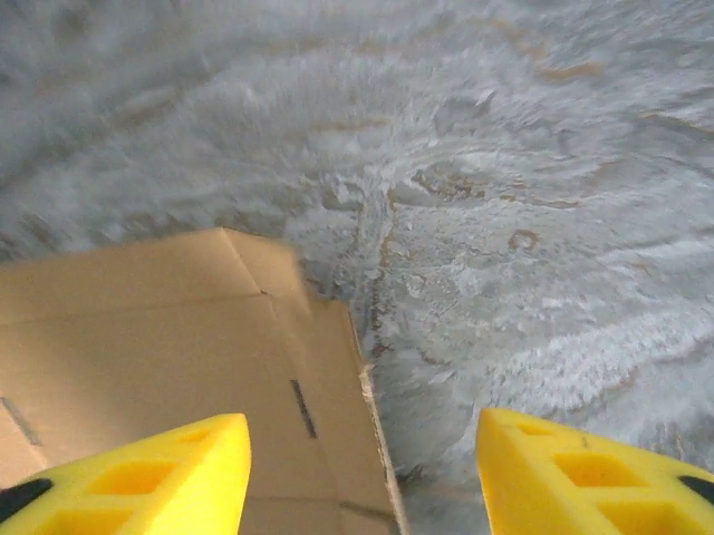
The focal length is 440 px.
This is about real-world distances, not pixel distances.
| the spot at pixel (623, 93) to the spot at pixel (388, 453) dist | 0.230 m |
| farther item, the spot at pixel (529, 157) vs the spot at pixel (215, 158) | the spot at pixel (215, 158) |
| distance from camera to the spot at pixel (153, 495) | 0.061 m |
